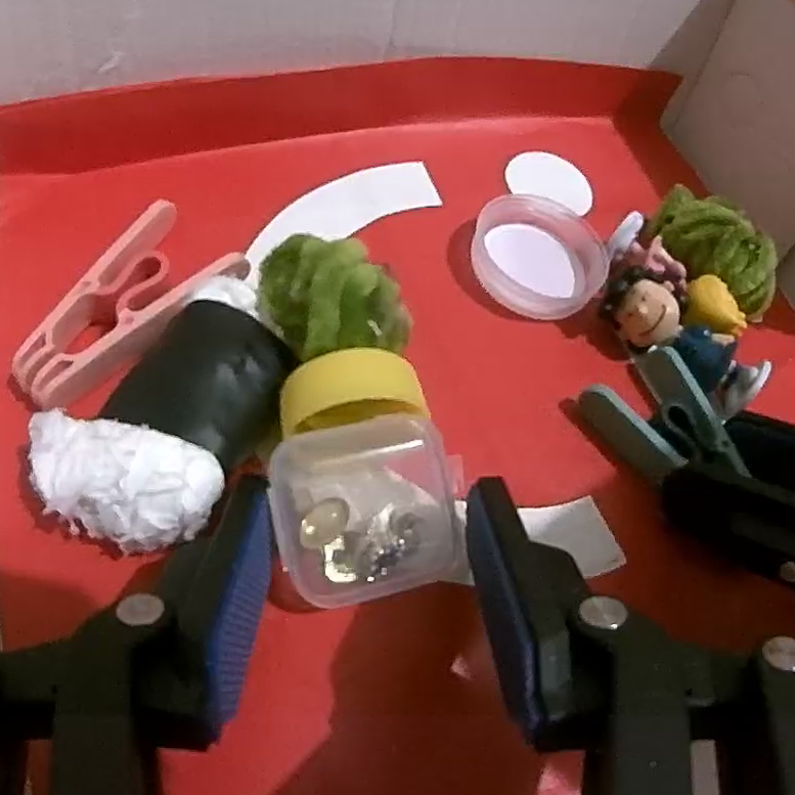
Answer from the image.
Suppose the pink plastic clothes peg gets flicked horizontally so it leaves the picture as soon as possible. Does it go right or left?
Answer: left
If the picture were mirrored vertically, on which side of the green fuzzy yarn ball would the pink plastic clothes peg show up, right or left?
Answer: left
